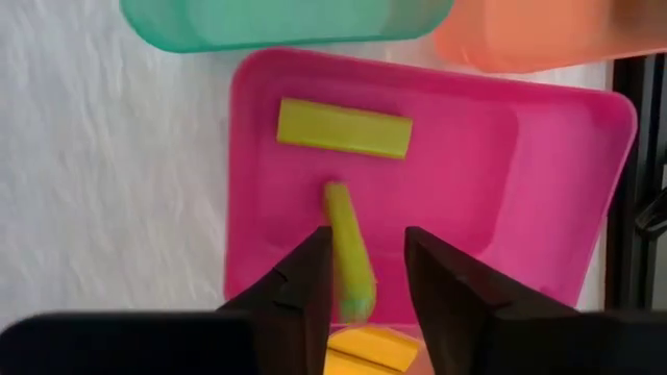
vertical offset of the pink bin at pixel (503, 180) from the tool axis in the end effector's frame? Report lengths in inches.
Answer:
Down by 0.8 inches
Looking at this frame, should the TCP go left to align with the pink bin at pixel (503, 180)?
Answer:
Nope
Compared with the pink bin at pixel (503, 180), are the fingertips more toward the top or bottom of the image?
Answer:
Bottom
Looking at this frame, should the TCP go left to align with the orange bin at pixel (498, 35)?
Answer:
Nope
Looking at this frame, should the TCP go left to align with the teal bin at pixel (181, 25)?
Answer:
Yep
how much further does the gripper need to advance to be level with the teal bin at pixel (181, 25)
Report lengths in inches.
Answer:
About 4.3 inches
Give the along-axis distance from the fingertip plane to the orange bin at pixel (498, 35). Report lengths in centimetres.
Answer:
About 12.8 centimetres
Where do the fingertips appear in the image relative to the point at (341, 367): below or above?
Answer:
Above
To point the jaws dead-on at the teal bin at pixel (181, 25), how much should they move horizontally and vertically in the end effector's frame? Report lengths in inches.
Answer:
Left by 3.6 inches, up by 2.9 inches
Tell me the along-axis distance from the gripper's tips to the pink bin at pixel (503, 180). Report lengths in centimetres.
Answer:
About 12.2 centimetres
